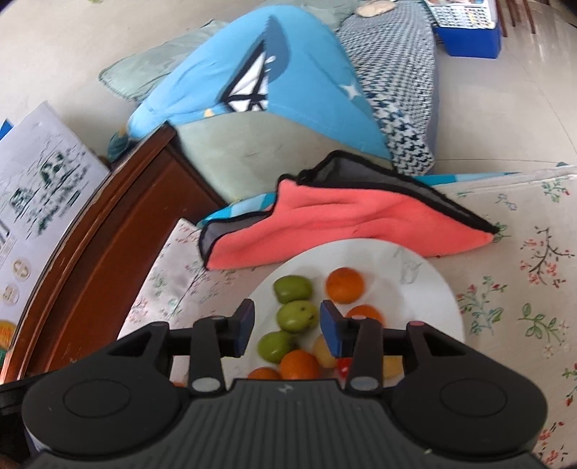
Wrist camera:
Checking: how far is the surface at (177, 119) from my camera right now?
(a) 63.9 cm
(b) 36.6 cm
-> (b) 36.6 cm
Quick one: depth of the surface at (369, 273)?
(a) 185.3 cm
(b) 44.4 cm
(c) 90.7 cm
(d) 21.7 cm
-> (d) 21.7 cm
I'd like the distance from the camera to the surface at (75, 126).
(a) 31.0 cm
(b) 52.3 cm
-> (b) 52.3 cm
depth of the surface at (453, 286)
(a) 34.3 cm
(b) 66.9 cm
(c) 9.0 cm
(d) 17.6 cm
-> (d) 17.6 cm
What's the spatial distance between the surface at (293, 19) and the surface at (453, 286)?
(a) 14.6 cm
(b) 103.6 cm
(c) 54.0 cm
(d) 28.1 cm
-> (d) 28.1 cm
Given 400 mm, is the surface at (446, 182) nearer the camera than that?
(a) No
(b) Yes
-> (b) Yes
